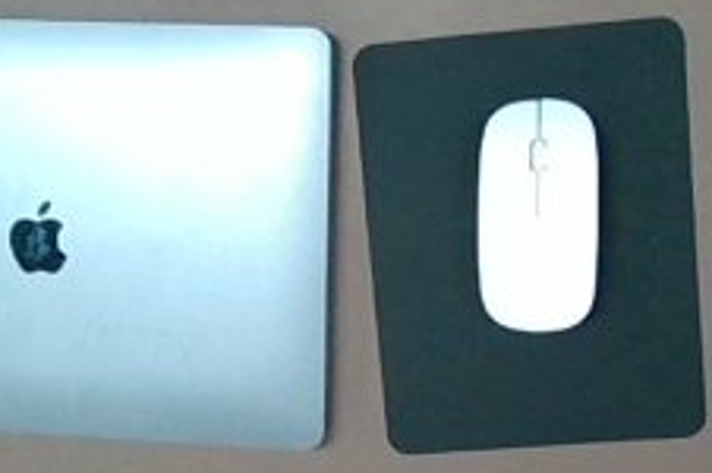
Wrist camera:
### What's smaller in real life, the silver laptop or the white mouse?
white mouse

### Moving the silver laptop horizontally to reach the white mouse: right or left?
right

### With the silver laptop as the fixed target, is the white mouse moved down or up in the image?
down

